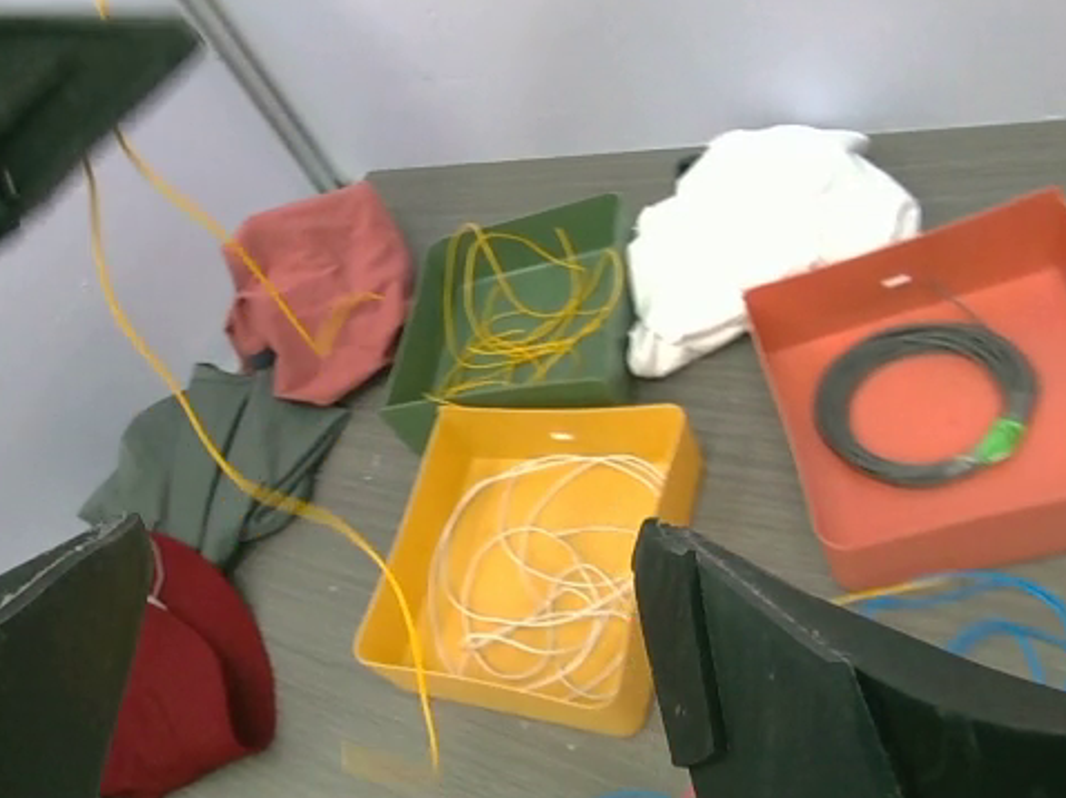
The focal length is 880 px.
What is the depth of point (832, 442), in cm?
53.9
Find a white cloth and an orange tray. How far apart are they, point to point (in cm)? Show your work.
White cloth: pixel (788, 199), depth: about 60.0 cm
Orange tray: pixel (1020, 264), depth: about 54.2 cm
Gap in the image plane: about 13.4 cm
Depth gap = 60.0 - 54.2 = 5.8 cm
Straight-line distance = sqrt(gap in the image plane^2 + depth gap^2) = sqrt(13.4^2 + 5.8^2) = 14.6 cm
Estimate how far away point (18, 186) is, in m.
0.268
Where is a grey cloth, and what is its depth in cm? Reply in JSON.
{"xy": [277, 442], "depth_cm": 76.5}
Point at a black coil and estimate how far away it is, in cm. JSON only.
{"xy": [975, 342], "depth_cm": 53.2}
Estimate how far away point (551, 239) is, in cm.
75.0
